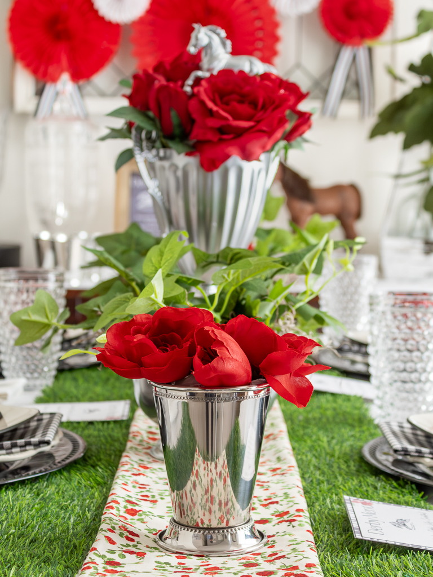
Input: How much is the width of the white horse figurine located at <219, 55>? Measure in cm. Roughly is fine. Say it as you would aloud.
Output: Ten centimetres
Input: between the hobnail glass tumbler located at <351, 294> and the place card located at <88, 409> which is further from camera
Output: The hobnail glass tumbler
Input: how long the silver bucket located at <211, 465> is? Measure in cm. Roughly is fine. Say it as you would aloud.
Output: Eleven centimetres
